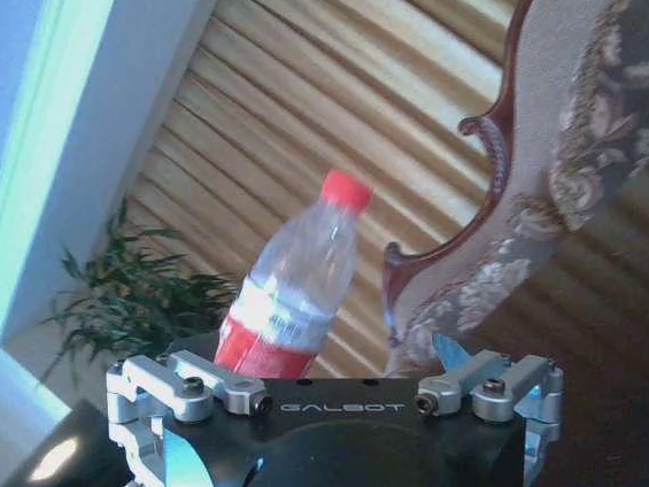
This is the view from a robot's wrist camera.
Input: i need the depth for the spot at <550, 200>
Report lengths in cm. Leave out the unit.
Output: 144.7
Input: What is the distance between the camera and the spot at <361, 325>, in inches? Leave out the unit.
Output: 103.9
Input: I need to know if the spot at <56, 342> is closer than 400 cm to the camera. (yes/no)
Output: yes
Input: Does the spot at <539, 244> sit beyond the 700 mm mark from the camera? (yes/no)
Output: yes
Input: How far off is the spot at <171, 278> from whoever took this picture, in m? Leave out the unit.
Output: 2.306
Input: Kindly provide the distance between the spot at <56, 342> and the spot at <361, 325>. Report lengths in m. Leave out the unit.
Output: 1.861
